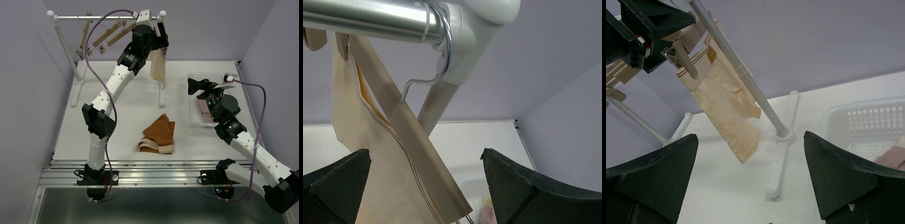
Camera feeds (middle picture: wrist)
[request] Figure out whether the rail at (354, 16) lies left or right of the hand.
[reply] Left
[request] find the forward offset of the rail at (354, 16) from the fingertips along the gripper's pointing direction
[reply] Approx. 1.0 centimeters
